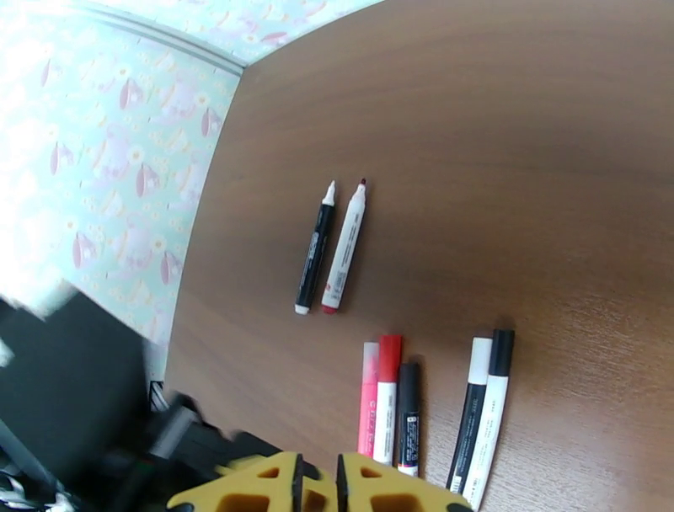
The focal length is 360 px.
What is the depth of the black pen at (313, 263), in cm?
36.5
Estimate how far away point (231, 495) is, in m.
0.07
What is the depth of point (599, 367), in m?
0.17
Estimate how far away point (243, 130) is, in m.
0.56
